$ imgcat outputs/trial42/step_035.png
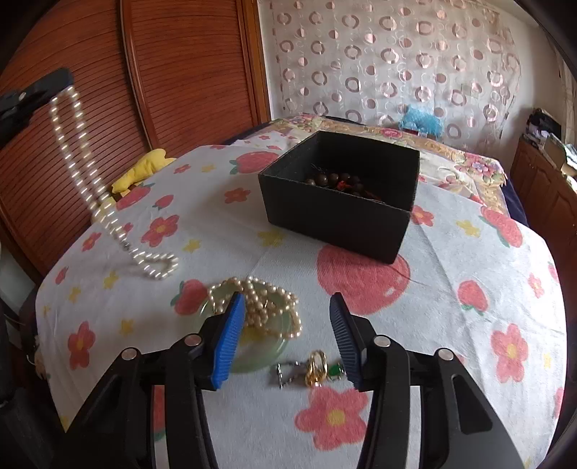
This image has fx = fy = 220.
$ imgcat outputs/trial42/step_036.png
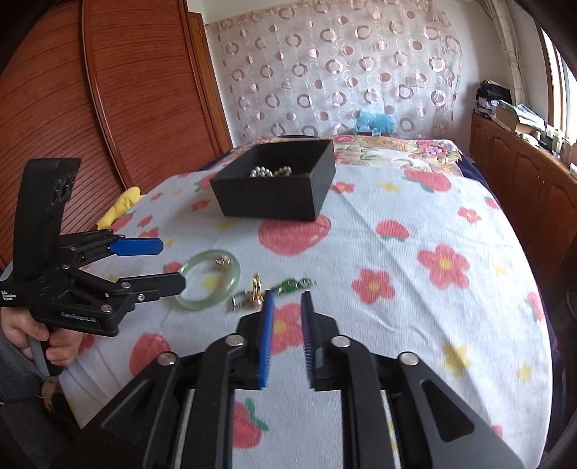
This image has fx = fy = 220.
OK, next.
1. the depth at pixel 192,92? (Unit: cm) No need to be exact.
Around 103cm.
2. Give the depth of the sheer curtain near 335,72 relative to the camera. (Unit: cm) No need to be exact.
It's roughly 150cm from the lens.
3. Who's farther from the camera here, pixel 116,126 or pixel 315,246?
Pixel 116,126 is farther.
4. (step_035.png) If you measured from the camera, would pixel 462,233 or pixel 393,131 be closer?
It looks like pixel 462,233 is nearer.
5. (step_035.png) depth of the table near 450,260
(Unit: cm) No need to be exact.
17cm from the camera.
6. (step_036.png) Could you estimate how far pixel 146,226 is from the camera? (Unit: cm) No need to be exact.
Close to 32cm.
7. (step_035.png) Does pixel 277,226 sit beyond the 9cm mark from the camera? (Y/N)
Y.
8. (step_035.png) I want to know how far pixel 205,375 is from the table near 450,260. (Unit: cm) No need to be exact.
~21cm
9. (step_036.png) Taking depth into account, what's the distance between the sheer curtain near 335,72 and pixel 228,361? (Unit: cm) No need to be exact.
Approximately 216cm.
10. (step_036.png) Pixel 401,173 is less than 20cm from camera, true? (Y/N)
N.
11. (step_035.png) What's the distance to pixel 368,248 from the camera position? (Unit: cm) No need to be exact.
I'd say 17cm.
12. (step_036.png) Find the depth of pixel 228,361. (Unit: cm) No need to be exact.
7cm, roughly.
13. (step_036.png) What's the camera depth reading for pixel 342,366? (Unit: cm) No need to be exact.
Close to 7cm.
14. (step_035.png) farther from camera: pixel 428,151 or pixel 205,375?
Pixel 428,151 is the farther one.
